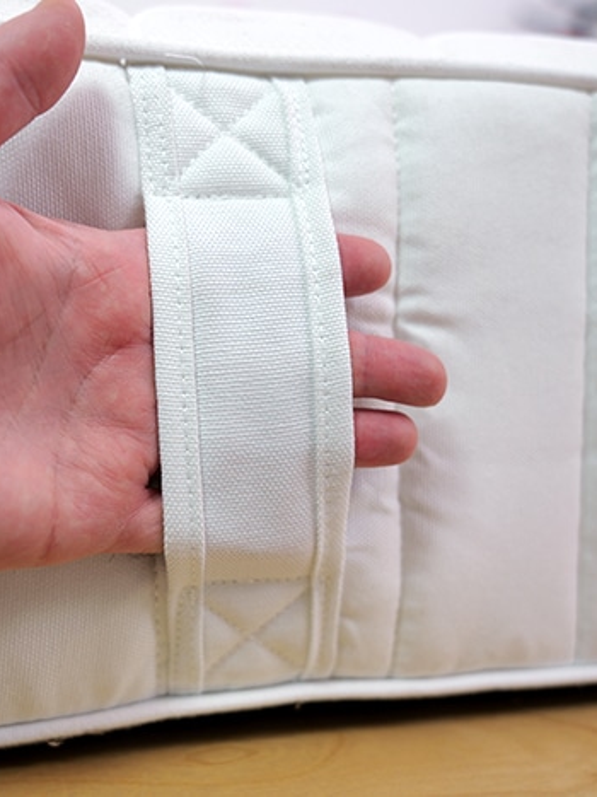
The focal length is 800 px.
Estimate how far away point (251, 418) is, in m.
0.20
